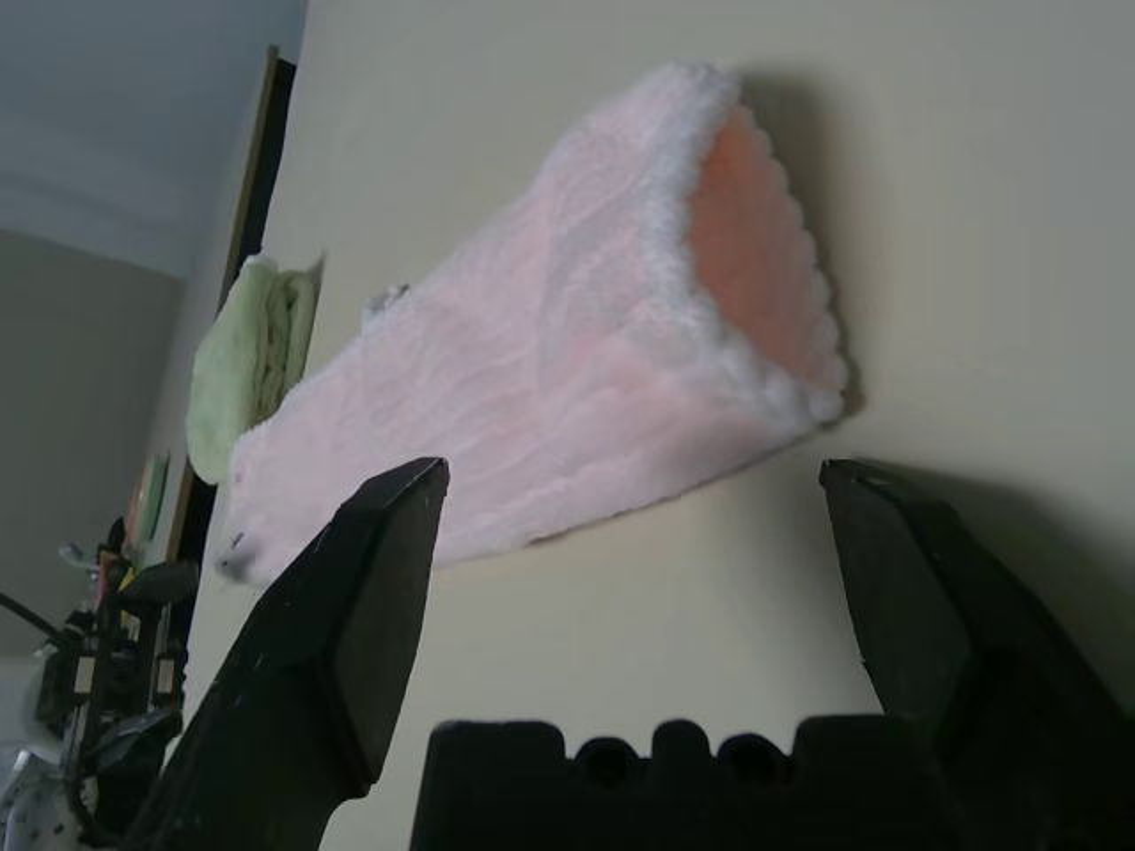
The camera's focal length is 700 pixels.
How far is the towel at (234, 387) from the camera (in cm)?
57.0
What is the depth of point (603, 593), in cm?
19.6
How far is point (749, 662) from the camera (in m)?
0.152
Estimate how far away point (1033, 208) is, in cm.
12.3
